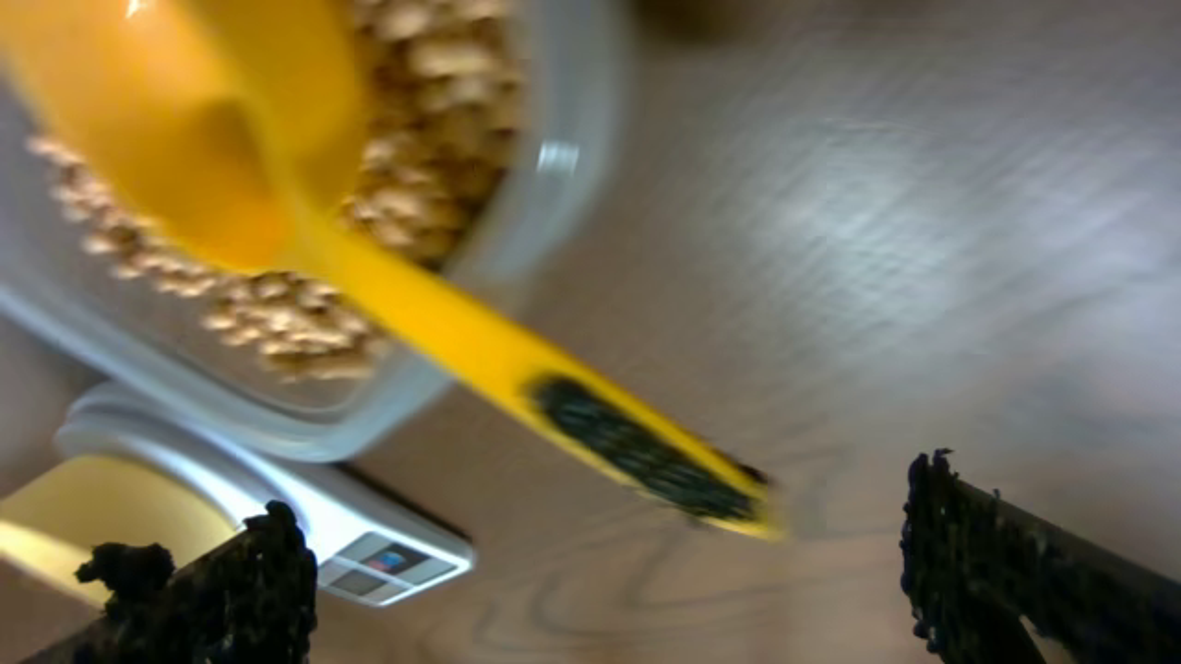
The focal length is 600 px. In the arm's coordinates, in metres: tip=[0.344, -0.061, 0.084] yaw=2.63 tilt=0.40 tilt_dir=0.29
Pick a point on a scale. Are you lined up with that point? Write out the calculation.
Scale: pixel (392, 554)
Where the gripper would land: (608, 472)
Gap right in the picture ≈ -0.140 m
Gap up in the picture ≈ -0.232 m
Picture right, in the arm's axes = (cos(yaw), sin(yaw)) = (cos(2.63), sin(2.63)) = (-0.872, 0.490)
Picture up, in the arm's axes = (-sin(yaw), cos(yaw)) = (-0.490, -0.872)
Move = gap right × picture right + gap up × picture up = -0.140 × (-0.872, 0.490) + (-0.232) × (-0.490, -0.872) = (0.236, 0.134) m
Target = tip + move = (0.344, -0.061) + (0.236, 0.134) = (0.580, 0.073) m
Length of the move = √(0.236² + 0.134²) = 0.271 m
Lined up (within 0.02 m)? 0.271 ≥ 0.02, so no
